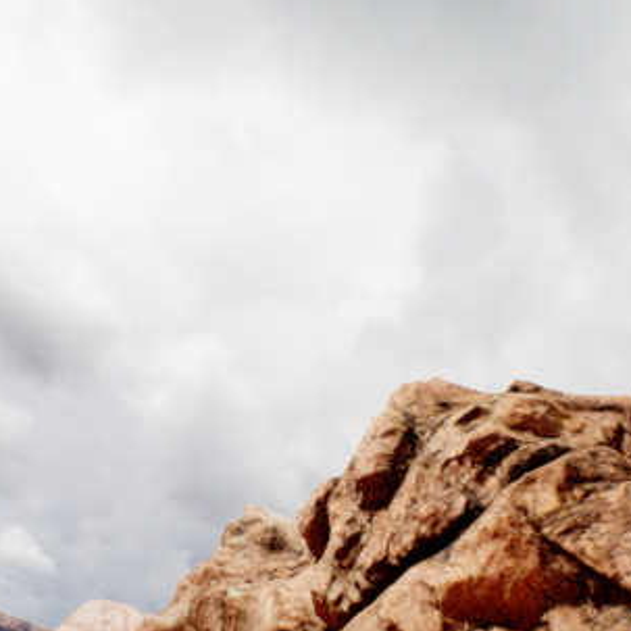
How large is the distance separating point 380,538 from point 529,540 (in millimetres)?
5429

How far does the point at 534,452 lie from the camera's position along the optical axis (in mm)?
24531

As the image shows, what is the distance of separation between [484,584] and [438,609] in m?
1.67

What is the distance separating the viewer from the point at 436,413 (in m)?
29.1

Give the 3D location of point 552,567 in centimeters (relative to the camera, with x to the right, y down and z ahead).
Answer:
(760, 827, 2062)

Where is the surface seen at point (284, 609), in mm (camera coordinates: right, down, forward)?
(-1498, 14582, 30395)

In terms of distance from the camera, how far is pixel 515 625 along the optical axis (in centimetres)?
1986

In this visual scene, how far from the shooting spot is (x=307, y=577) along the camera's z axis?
31.8 metres

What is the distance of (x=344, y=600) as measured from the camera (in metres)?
23.8

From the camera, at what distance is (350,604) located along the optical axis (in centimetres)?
2345

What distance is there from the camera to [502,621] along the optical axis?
65.4ft

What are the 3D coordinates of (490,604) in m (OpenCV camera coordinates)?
(5.54, 9.32, 20.03)

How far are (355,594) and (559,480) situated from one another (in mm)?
8376

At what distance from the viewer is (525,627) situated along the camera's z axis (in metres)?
19.8

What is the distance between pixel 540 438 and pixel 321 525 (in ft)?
39.2

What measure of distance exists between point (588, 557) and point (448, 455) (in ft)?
19.0

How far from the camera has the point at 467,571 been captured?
20347mm

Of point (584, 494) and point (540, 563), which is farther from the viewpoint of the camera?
point (584, 494)

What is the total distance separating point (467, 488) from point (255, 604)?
15.0 meters

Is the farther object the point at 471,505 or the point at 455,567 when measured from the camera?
the point at 471,505
